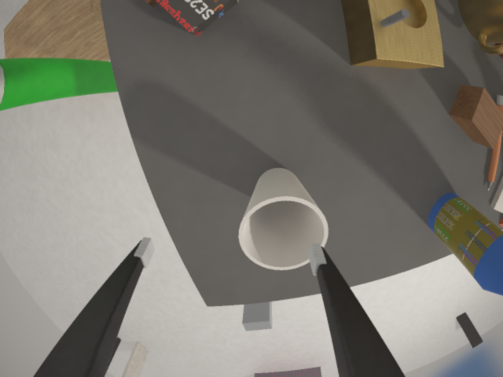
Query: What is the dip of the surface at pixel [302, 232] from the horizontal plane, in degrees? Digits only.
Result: 83
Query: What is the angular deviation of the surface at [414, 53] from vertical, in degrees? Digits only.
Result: 90
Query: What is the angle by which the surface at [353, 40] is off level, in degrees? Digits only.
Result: 90
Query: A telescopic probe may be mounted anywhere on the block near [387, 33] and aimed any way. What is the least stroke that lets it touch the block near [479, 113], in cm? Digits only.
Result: 7.9
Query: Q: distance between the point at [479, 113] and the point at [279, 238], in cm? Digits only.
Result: 26.0
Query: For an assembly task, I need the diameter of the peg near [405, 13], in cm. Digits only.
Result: 0.6
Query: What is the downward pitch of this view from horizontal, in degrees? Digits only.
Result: 66
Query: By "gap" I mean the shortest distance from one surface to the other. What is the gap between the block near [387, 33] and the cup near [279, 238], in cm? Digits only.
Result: 11.9
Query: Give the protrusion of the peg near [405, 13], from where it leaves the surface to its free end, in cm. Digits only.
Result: 3.2
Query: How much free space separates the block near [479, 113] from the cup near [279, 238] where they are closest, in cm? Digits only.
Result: 20.2
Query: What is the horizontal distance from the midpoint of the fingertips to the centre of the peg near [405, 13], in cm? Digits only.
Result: 18.6
